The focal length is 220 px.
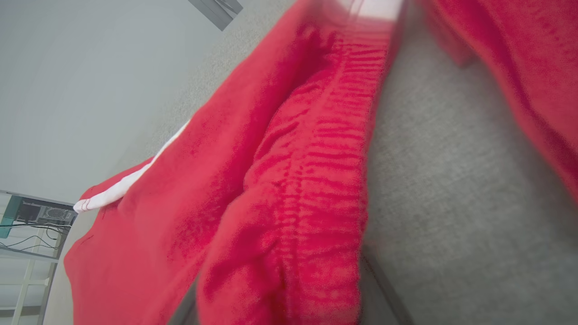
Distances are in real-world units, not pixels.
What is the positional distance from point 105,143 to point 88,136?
5.1cm

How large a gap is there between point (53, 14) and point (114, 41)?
0.331ft

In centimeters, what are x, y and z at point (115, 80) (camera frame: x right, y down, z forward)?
(-40.6, -19.3, 51.6)

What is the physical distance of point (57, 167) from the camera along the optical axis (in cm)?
68.7

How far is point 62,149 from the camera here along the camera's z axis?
25.10 inches

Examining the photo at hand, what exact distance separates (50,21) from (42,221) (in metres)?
1.166

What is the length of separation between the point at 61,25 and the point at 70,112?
0.793 ft

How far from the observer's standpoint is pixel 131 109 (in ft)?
1.959

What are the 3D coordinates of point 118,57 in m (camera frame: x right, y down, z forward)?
(-0.368, -0.228, 0.474)

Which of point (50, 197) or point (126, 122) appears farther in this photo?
point (50, 197)

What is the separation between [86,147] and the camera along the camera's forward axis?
0.663 metres

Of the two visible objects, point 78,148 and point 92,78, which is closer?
point 92,78

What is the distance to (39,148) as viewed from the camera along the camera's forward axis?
613 millimetres

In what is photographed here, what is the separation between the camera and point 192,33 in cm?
47.9

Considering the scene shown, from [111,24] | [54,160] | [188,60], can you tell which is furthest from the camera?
[54,160]

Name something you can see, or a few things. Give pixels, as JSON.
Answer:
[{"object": "gathered waistband", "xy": [307, 190]}]

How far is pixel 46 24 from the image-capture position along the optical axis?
1.264 feet

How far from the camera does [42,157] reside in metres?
0.639
